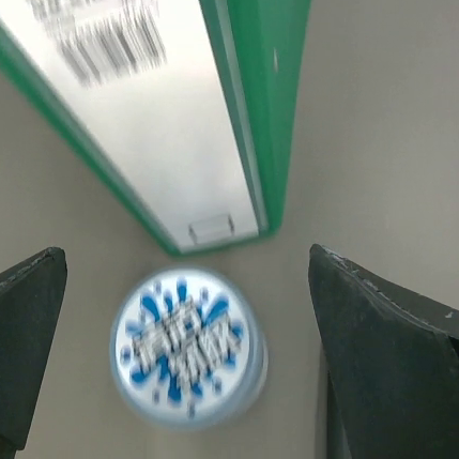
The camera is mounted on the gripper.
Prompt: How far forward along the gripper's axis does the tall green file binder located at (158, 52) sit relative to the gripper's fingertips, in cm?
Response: About 2.4 cm.

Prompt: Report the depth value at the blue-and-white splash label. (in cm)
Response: It's 17.4 cm away.

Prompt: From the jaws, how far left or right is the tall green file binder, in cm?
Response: Roughly 0.8 cm to the left for the tall green file binder.

